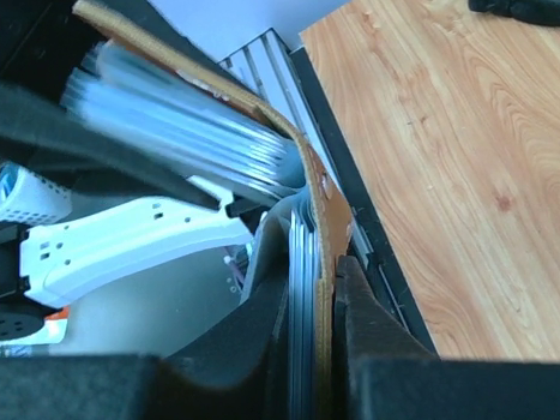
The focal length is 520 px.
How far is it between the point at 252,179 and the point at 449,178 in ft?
1.381

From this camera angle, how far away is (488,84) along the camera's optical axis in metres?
0.513

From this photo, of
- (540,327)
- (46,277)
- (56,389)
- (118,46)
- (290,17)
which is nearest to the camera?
(56,389)

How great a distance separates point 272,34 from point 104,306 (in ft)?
1.359

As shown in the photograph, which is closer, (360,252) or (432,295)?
(432,295)

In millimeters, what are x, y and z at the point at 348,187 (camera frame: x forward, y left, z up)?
(562, -77, 24)

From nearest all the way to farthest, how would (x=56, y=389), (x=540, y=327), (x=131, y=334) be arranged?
(x=56, y=389) < (x=540, y=327) < (x=131, y=334)

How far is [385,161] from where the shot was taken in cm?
54.3

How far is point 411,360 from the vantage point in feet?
0.111

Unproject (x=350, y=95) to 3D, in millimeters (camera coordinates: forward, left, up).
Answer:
(598, -85, 135)

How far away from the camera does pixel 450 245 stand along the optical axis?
1.563 ft

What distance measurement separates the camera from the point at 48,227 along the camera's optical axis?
46.0cm

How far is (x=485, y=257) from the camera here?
0.455 meters

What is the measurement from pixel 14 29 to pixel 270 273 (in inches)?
4.90

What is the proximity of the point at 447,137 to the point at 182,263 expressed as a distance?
0.342m

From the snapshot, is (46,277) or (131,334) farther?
(131,334)

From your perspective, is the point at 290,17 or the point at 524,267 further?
the point at 290,17

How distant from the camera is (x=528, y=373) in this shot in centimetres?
3.2

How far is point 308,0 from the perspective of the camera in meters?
0.680

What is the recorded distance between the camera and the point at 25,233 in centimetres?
46.2

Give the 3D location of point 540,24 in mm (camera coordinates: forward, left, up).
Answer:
(505, -272, 194)

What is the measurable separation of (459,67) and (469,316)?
0.875ft

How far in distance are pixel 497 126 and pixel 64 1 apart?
426 millimetres
